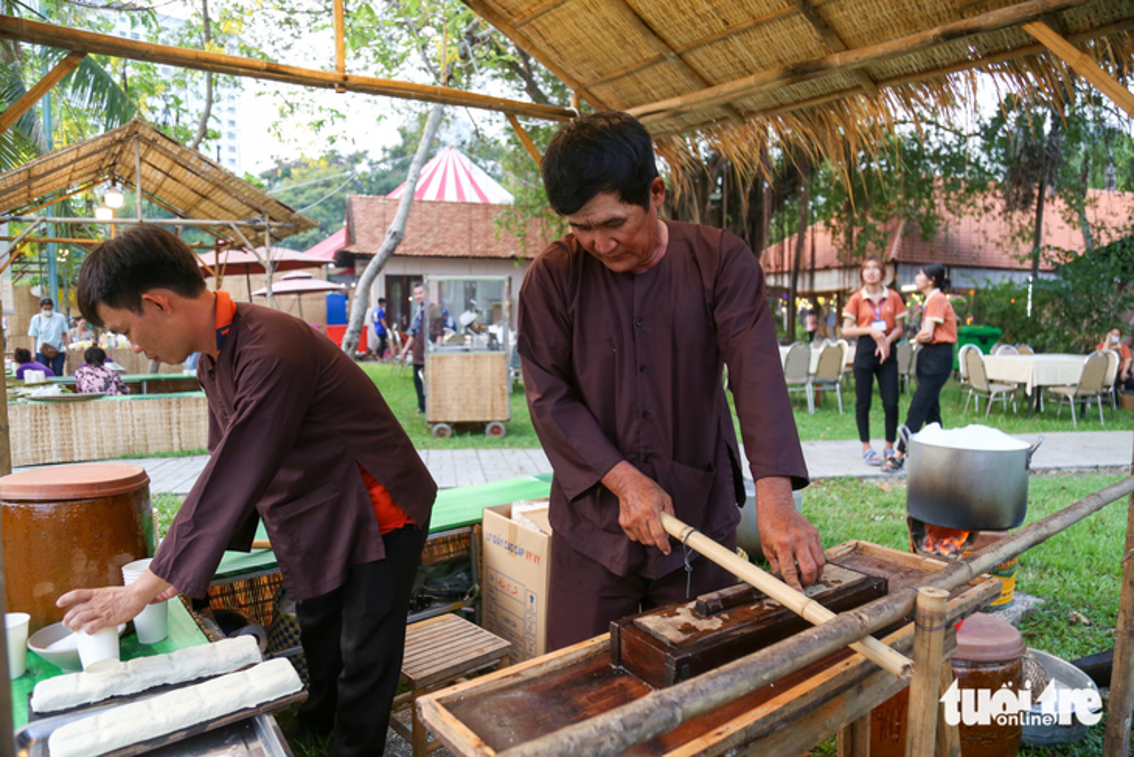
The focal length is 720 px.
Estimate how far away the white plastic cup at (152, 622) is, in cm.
187.7
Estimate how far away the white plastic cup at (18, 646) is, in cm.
172.1
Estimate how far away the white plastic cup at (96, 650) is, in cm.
169.6
